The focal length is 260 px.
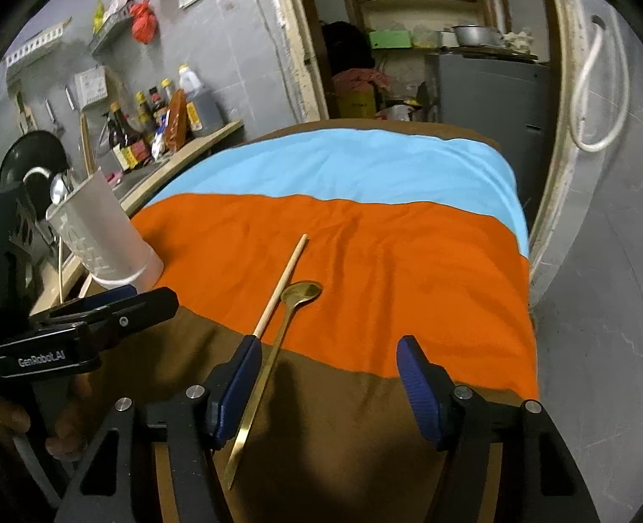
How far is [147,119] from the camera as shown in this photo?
0.669m

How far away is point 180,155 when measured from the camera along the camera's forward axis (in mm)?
584

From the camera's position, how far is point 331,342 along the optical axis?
0.148m

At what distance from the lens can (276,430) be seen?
11.3cm

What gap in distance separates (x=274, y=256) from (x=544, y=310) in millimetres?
1023

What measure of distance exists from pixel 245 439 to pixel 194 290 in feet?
0.434

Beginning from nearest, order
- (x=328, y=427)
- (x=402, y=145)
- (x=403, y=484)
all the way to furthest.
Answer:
(x=403, y=484)
(x=328, y=427)
(x=402, y=145)

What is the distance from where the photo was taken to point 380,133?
1.023ft

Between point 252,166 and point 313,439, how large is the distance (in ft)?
1.047

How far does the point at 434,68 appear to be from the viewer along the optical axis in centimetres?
74.2

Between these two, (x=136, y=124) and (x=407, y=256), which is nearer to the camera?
(x=407, y=256)

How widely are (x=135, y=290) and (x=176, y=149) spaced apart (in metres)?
0.630

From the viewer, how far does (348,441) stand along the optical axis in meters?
0.104

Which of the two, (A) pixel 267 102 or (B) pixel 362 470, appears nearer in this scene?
(B) pixel 362 470

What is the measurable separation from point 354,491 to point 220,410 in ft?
0.257

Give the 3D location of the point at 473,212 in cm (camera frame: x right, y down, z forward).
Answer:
(13.5, -4.5, 20.2)

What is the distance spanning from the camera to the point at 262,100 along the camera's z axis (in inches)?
24.95

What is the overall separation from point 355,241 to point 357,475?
0.163m

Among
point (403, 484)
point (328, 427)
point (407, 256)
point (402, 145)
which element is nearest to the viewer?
point (403, 484)

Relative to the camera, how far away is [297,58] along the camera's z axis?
1.717ft

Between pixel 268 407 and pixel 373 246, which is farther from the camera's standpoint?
pixel 373 246

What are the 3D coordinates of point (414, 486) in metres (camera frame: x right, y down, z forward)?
(0.042, 0.102, 0.080)

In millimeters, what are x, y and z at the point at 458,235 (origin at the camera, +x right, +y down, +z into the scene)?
(108, -22, 188)
